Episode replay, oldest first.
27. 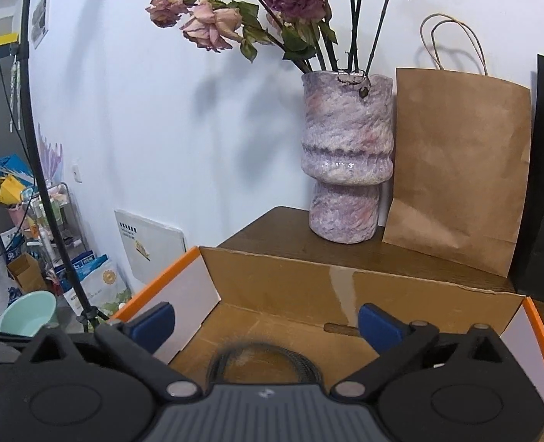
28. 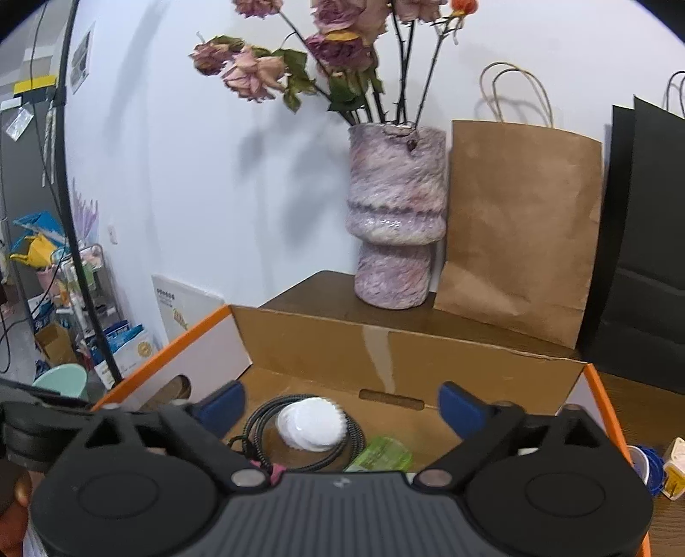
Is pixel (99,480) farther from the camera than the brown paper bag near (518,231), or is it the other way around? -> the brown paper bag near (518,231)
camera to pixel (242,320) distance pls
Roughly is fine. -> 12 in
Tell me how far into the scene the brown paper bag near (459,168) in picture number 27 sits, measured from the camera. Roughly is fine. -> 13 in
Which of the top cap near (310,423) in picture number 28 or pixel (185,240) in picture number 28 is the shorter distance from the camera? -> the top cap near (310,423) in picture number 28
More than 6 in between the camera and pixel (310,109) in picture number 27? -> yes
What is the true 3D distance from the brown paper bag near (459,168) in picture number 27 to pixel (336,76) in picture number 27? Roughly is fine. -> 8 in
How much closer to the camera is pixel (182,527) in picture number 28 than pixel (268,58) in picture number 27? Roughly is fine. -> 17 in
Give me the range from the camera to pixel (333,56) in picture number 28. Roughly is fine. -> 10 in
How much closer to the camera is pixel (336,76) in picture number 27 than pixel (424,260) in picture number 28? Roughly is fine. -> 4 in
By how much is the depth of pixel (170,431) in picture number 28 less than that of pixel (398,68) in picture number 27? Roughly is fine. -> 11 in
